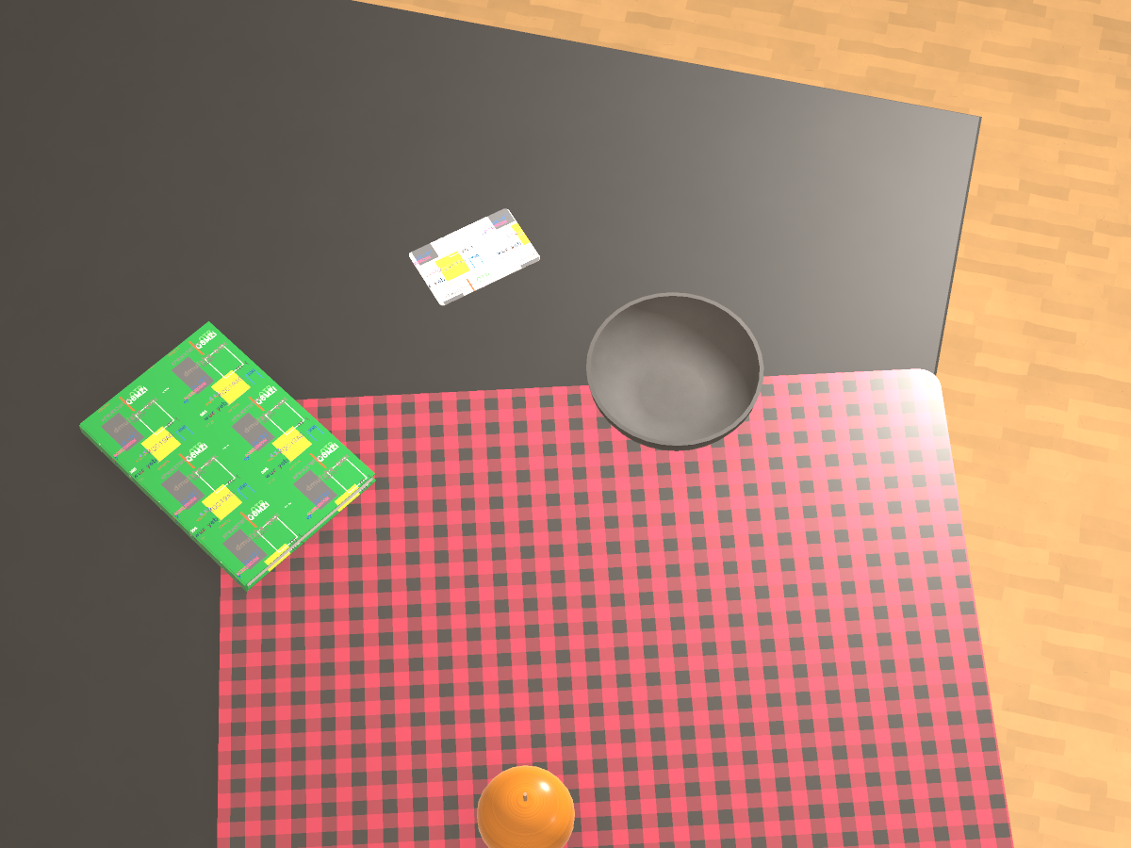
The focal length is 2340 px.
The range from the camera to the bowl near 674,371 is 1.72 meters.
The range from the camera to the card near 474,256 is 1.77 meters.
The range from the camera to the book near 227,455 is 1.67 meters.
